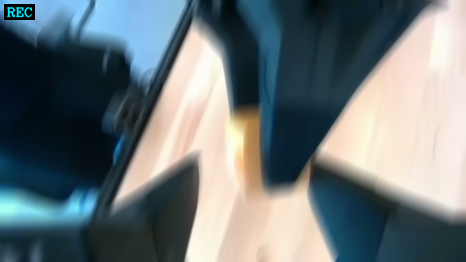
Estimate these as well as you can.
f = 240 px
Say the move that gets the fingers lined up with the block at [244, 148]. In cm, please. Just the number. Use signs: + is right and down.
-0.5, -1.6

